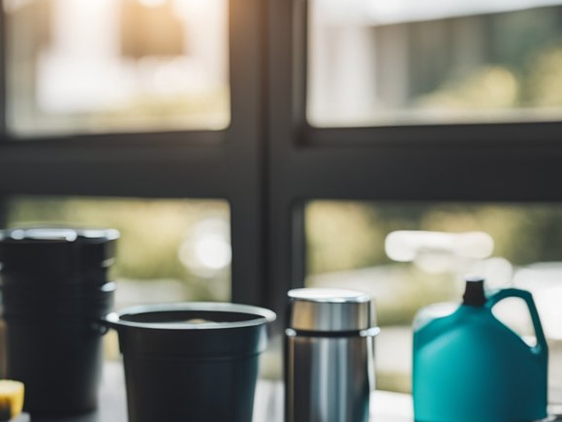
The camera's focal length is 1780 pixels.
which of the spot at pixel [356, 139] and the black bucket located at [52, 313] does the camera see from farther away The spot at pixel [356, 139]
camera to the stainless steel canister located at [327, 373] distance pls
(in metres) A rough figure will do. Around 1.28 metres
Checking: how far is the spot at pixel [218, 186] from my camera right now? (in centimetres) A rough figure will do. Around 180 centimetres
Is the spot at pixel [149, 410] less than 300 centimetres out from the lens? Yes
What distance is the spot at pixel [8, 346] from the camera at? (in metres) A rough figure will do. Around 1.47 metres
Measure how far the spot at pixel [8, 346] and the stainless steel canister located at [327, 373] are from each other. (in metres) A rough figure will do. Around 0.31 metres
